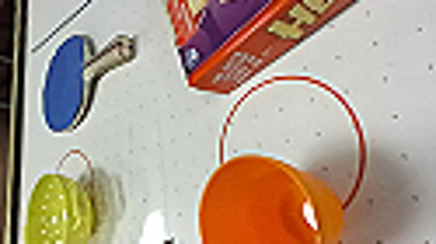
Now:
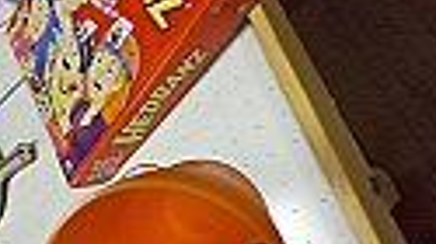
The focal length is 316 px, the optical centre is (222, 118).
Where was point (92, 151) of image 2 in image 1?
[237, 35]
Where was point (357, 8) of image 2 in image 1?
out of view
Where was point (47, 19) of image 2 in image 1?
out of view
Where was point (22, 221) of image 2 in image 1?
[107, 125]
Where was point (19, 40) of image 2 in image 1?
out of view
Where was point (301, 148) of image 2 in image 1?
out of view
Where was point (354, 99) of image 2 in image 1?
out of view
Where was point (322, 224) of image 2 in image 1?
out of view
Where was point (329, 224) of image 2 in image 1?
out of view
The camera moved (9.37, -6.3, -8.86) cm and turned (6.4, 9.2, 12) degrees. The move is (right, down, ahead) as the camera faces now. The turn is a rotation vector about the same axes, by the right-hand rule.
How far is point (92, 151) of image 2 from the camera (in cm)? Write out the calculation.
Match in image 1: (237, 35)
Lens distortion: small
Without the rotation = (237, 35) rotated by (-6.4, -9.2, -12) degrees = (173, 75)
Shift in x = 173 - 92 = 81 px
Pixels from centre = 173 - 222 = -49 px
Depth = (focal length * move right - pixels from centre * move ahead) / shift = (316 * 9.37 - (-49) * (-8.86)) / 81 = (2960.92 - 434.14) / 81 = 2526.78 / 81 = 31.2 cm
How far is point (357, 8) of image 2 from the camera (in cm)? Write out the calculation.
Match in image 1: out of view, so can't triangulate
Depth ≈ 96.2 cm
